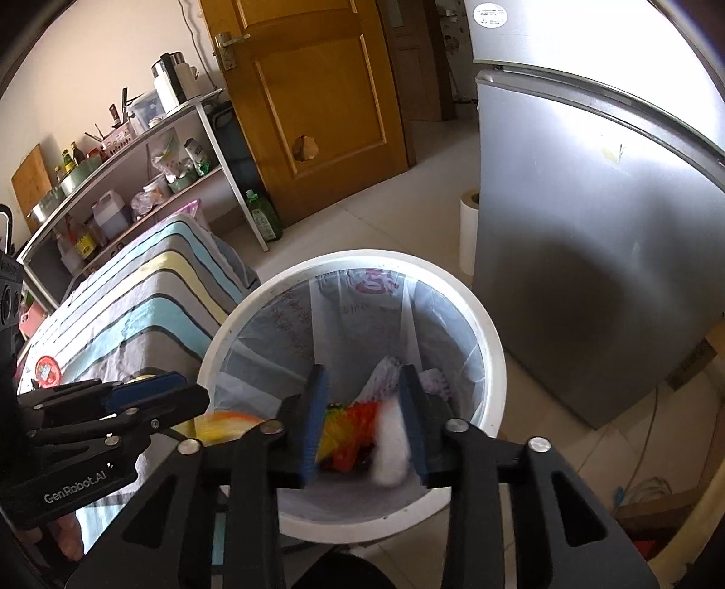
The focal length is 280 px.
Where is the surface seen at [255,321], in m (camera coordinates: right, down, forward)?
(-0.103, 0.017, 0.263)

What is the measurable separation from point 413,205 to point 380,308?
3.393ft

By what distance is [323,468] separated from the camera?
0.847 ft

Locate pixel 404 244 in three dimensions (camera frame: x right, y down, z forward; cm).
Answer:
(16.5, -22.6, 102.5)

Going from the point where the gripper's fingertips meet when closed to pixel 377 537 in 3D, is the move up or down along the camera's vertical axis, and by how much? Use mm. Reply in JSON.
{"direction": "down", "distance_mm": 92}

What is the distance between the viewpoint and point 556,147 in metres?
0.263

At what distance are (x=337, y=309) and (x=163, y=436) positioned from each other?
21.2cm

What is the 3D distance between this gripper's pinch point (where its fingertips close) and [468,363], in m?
0.122

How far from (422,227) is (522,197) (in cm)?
71.7

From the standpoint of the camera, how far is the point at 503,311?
1.865 ft

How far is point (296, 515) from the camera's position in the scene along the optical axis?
0.446 feet

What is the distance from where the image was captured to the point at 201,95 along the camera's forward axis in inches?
25.05

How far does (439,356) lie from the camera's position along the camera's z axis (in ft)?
0.924

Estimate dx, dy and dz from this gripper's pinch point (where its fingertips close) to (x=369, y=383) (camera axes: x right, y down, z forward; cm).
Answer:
(1.0, 5.9, 20.0)

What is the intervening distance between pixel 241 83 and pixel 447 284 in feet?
3.735

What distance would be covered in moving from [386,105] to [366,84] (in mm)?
165

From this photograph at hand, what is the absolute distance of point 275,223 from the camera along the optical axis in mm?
1187

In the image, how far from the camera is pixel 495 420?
0.144 m

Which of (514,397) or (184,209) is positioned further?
(184,209)

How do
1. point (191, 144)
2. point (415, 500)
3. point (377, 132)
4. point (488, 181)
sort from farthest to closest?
point (377, 132) → point (191, 144) → point (488, 181) → point (415, 500)

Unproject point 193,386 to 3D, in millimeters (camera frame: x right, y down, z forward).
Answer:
(-89, 44, 126)

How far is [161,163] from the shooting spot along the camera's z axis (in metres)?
0.847

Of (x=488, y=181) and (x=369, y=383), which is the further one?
(x=488, y=181)

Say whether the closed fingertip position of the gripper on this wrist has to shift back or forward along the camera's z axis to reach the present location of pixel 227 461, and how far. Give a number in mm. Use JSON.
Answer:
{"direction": "back", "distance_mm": 63}

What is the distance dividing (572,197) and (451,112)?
265.0cm

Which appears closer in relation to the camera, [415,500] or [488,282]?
[415,500]

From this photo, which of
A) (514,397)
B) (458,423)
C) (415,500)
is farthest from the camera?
(514,397)
